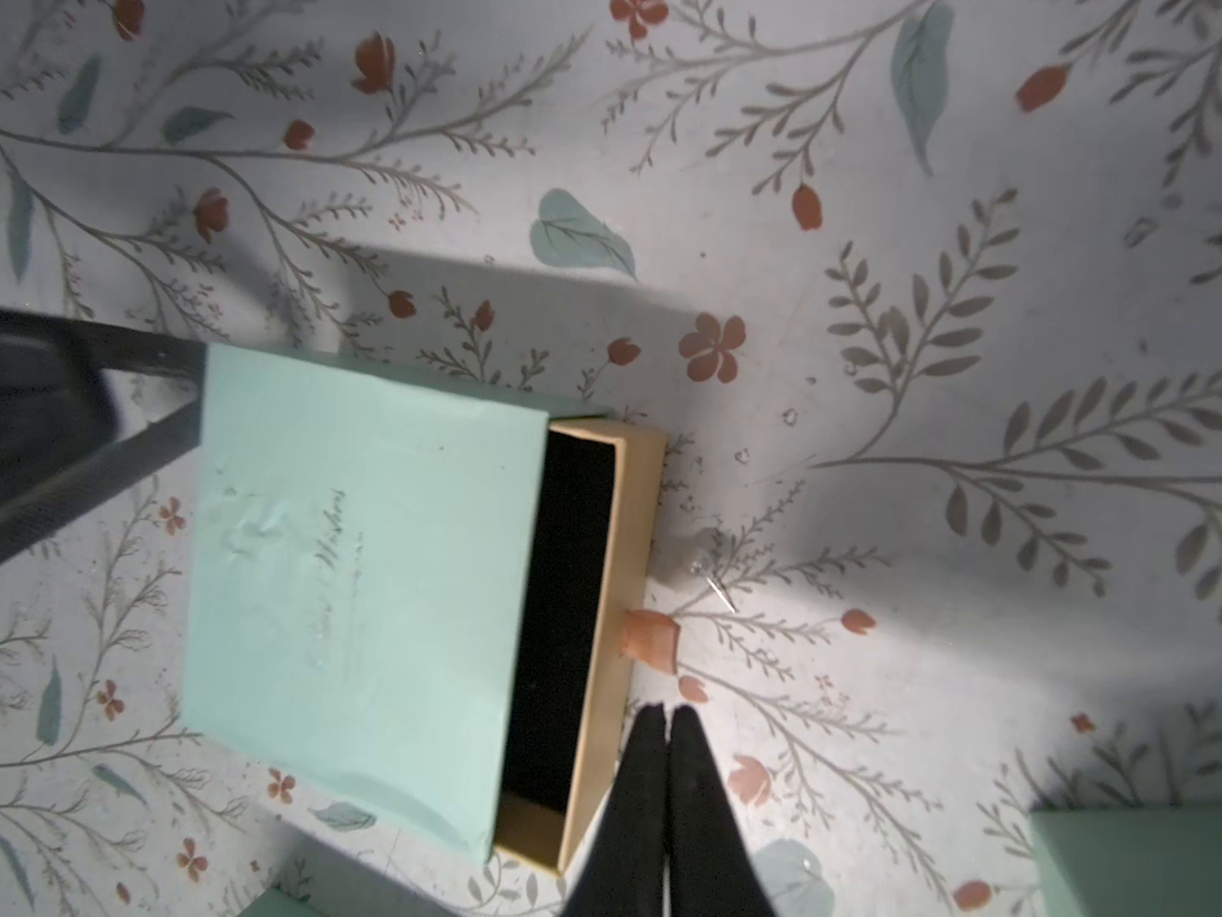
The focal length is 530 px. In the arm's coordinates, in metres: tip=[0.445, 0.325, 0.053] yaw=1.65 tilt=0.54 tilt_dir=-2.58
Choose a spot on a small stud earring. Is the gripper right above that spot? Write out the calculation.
Small stud earring: pixel (712, 579)
Where the gripper would land: (718, 651)
Offset right in the image ≈ -0.001 m
Offset up in the image ≈ 0.017 m
Image right, in the arm's axes = (cos(yaw), sin(yaw)) = (cos(1.65), sin(1.65)) = (-0.079, 0.997)
Image up, in the arm's axes = (-sin(yaw), cos(yaw)) = (-0.997, -0.079)
Move = offset right × image right + offset up × image up = -0.001 × (-0.079, 0.997) + 0.017 × (-0.997, -0.079) = (-0.017, -0.002) m
Target = tip + move = (0.445, 0.325) + (-0.017, -0.002) = (0.428, 0.323) m
Length of the move = √((-0.017)² + (-0.002)²) = 0.017 m
Lined up (within 0.02 m)? 0.017 < 0.02, so yes
